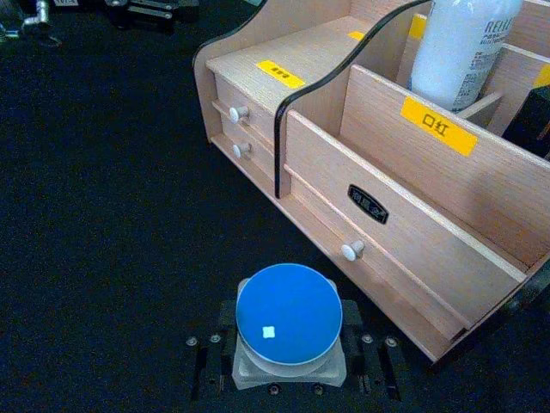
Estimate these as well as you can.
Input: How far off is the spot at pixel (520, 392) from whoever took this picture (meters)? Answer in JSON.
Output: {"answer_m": 0.193}
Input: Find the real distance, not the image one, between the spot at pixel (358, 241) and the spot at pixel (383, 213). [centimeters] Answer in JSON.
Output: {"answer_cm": 4.7}
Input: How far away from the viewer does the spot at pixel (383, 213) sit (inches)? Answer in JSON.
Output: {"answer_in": 7.5}
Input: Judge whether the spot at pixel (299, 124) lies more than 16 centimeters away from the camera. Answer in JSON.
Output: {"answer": true}
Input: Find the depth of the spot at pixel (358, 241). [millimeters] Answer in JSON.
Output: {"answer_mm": 233}
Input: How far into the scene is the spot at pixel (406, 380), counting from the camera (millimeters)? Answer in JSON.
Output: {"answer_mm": 118}
